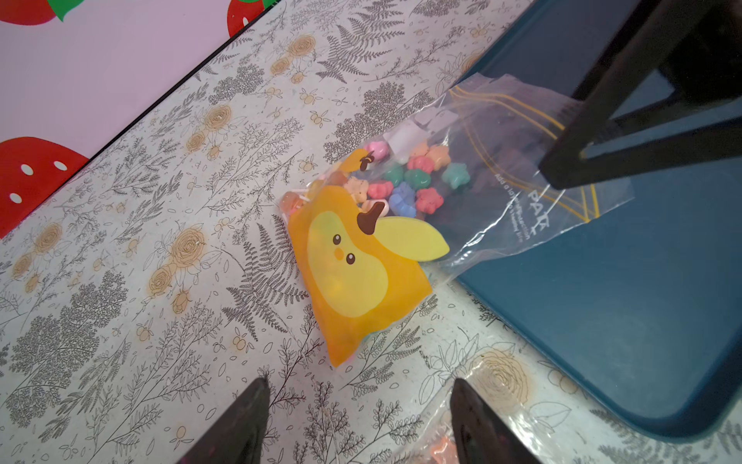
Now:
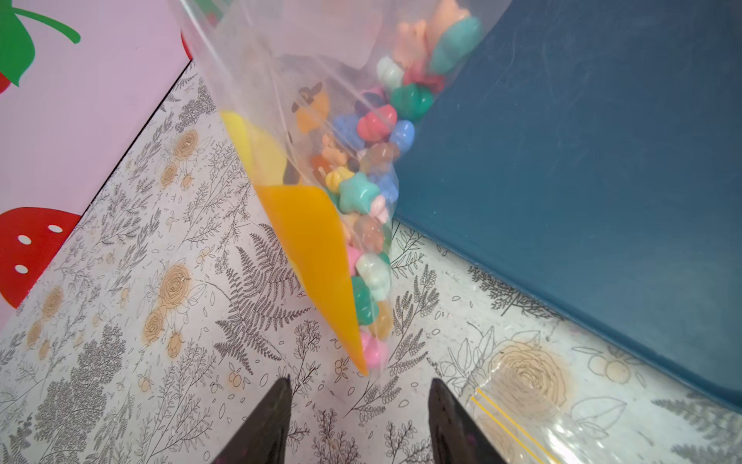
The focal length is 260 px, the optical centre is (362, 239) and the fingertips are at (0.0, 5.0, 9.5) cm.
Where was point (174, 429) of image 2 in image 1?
[169, 379]
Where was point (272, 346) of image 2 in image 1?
[280, 319]
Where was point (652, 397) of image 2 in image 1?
[590, 407]
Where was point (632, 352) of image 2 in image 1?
[568, 374]
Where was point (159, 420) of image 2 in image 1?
[155, 369]
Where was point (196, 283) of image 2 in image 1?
[211, 248]
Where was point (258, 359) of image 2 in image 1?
[265, 328]
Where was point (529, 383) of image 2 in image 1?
[501, 383]
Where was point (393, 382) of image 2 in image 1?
[388, 367]
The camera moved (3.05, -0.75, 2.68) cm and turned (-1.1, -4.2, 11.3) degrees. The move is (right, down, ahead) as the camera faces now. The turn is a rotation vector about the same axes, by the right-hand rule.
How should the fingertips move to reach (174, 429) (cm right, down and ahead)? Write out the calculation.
In image 1: (169, 379)
Lens distortion: small
Corrected for the turn = (169, 379) rotated by (1.1, 4.2, -11.3) degrees = (227, 398)
Disparity in x = 227 − 174 = 53 px
Pixels from centre = 227 − 362 = -135 px
Depth = (focal length × move right − pixels from centre × move ahead) ÷ disparity = (260 × 3.05 − (-135) × 2.68) ÷ 53 = (793 − (-361.8)) ÷ 53 = 1154.8 ÷ 53 = 21.8 cm
Right of the camera ≈ -15.8 cm
Down from the camera ≈ 14.8 cm
Offset = (right, down, depth) − fingertips = (-15.8, 14.8, 21.8) − (0.0, 5.0, 9.5) = (-15.8, 9.8, 12.3) cm
Is that point where the fingertips would close? no
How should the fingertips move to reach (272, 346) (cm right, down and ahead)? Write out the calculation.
In image 1: (280, 319)
Lens distortion: small
Corrected for the turn = (280, 319) rotated by (1.1, 4.2, -11.3) degrees = (317, 325)
Disparity in x = 317 − 272 = 45 px
Pixels from centre = 317 − 362 = -45 px
Depth = (focal length × move right − pixels from centre × move ahead) ÷ disparity = (260 × 3.05 − (-45) × 2.68) ÷ 45 = (793 − (-120.6)) ÷ 45 = 913.6 ÷ 45 = 20.3 cm
Right of the camera ≈ -7.0 cm
Down from the camera ≈ 7.8 cm
Offset = (right, down, depth) − fingertips = (-7.0, 7.8, 20.3) − (0.0, 5.0, 9.5) = (-7.0, 2.8, 10.8) cm
Is that point where the fingertips would close? no
